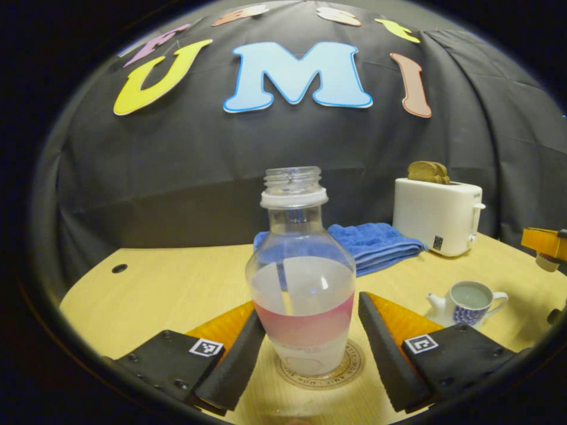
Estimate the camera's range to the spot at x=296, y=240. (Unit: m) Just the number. 0.075
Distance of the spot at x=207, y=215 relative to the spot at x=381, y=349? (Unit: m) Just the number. 0.403
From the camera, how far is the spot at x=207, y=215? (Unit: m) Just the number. 0.393
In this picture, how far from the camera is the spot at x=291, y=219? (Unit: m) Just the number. 0.073
